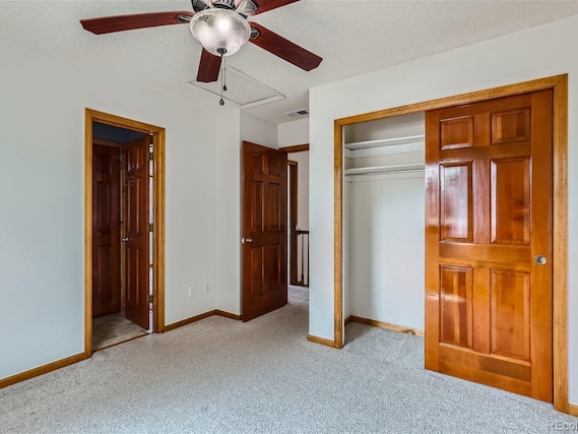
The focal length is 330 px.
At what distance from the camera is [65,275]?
8.43ft

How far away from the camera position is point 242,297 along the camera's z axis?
3.70m

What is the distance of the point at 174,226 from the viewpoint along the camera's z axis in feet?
11.3

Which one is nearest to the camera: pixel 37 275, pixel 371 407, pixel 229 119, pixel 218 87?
pixel 371 407

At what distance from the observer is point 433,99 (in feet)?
8.14

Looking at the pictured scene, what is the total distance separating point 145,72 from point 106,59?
0.32 metres

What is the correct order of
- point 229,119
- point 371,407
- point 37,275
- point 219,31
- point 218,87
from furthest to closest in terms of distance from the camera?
point 229,119
point 218,87
point 37,275
point 371,407
point 219,31

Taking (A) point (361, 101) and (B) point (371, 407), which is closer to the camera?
(B) point (371, 407)

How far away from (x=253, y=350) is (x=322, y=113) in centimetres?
224

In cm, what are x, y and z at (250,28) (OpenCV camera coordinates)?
(-17, -85, 147)

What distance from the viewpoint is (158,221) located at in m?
3.31

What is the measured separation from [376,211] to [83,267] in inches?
110

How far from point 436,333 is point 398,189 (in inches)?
57.2

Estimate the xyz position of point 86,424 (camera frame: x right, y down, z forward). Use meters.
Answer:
(-1.16, 1.19, 1.87)

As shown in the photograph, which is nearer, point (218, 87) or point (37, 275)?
point (37, 275)

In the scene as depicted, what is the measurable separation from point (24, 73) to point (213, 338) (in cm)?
265

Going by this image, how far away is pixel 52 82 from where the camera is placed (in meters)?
2.50

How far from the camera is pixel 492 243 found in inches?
90.0

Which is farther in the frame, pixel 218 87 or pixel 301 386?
pixel 218 87

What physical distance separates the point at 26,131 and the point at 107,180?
5.20 ft

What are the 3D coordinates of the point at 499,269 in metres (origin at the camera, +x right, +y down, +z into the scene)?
(1.45, 0.37, 2.27)

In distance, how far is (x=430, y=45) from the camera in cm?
234

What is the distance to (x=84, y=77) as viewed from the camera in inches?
106
